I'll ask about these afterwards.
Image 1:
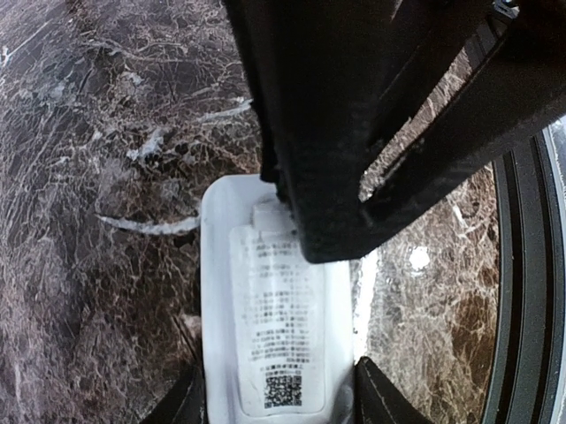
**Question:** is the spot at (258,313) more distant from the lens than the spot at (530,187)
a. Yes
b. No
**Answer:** b

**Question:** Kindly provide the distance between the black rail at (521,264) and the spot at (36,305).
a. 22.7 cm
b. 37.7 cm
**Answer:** a

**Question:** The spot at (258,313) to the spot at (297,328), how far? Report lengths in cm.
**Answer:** 1.2 cm

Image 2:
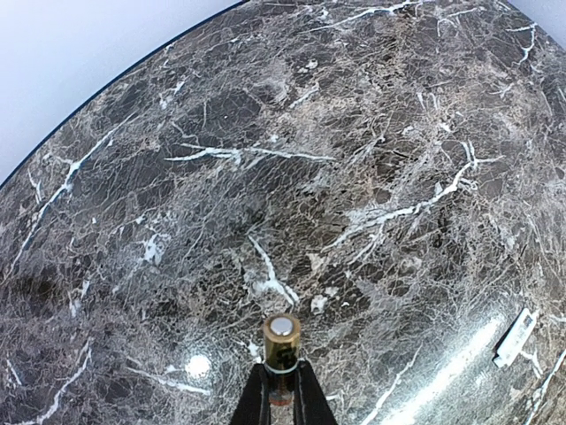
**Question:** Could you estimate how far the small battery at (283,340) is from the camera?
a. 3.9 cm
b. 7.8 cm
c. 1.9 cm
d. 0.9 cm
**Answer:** b

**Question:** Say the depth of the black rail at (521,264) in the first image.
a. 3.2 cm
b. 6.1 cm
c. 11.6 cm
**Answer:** c

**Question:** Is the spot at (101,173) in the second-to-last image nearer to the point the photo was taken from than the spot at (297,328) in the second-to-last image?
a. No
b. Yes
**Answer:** a

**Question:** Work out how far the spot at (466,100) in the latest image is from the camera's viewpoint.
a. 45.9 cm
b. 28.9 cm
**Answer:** b

